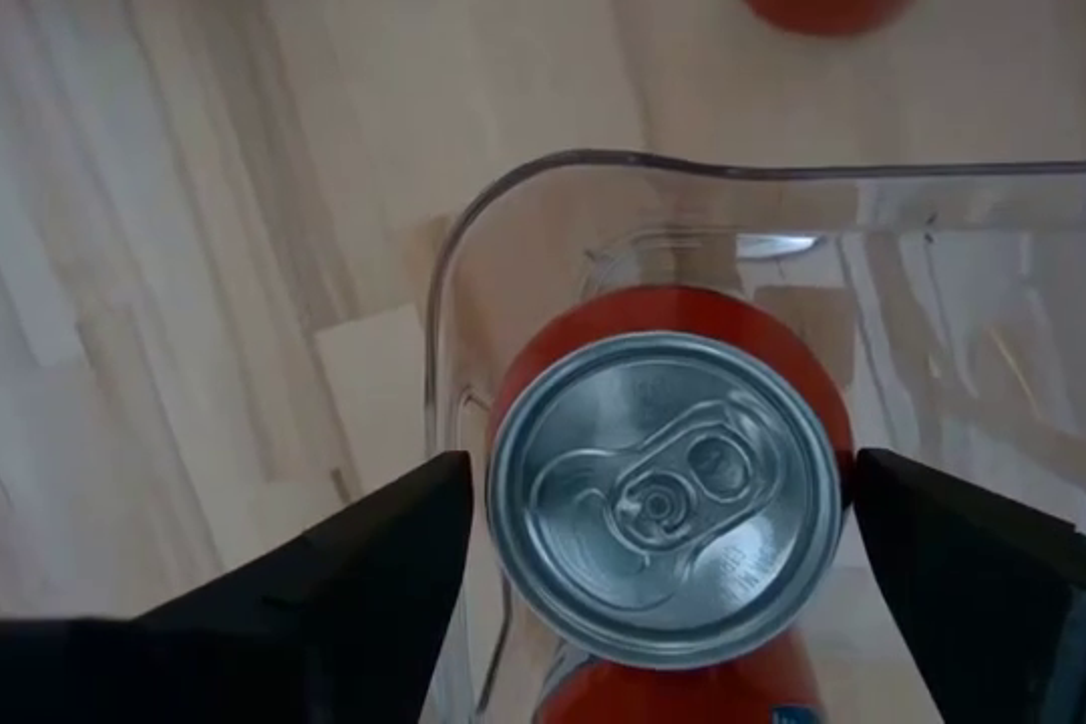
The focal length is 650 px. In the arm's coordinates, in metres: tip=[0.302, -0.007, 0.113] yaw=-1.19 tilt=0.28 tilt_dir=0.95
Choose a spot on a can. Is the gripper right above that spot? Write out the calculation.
Can: pixel (664, 495)
Going straight down, the gripper lands at: (656, 481)
Offset right in the picture ~ 0.003 m
Offset up in the picture ~ 0.001 m
Picture right, in the arm's axes = (cos(yaw), sin(yaw)) = (cos(-1.19), sin(-1.19)) = (0.372, -0.928)
Picture up, in the arm's axes = (-sin(yaw), cos(yaw)) = (0.928, 0.372)
Move = offset right * picture right + offset up * picture up = 0.003 * (0.372, -0.928) + 0.001 * (0.928, 0.372) = (0.002, -0.002) m
New position = tip + move = (0.302, -0.007) + (0.002, -0.002) = (0.304, -0.009) m
Distance to move = sqrt(0.002**2 + (-0.002)**2) = 0.003 m
Lined up (within 0.02 m)? 0.003 < 0.02, so yes
